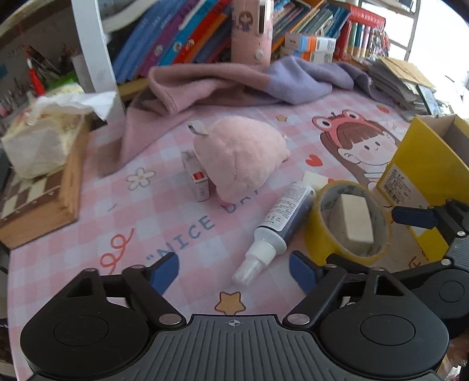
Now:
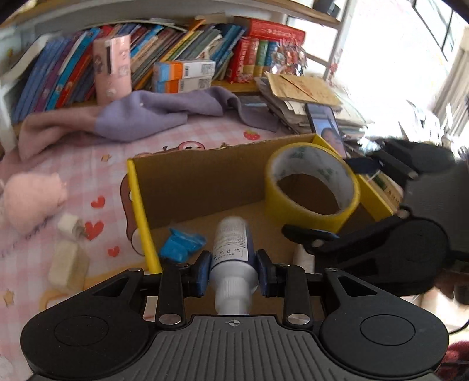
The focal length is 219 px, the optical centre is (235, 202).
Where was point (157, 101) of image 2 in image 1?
[311, 69]
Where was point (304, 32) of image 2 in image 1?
[384, 19]
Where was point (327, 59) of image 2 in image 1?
[406, 45]
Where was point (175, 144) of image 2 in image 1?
[338, 111]
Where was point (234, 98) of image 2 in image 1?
[364, 75]
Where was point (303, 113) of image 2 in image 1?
[417, 93]
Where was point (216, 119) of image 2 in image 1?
[348, 92]
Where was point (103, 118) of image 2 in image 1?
[277, 76]
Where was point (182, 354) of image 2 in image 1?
on the gripper
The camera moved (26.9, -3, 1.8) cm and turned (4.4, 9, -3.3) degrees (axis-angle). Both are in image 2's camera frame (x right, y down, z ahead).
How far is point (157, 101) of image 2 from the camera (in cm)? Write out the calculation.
Match in image 1: (311, 69)
Lens distortion: too large to triangulate
Estimated depth ≈ 39.0 cm
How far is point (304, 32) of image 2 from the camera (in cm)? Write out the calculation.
Match in image 1: (384, 19)
Lens distortion: too large to triangulate
Estimated depth ≈ 54.1 cm
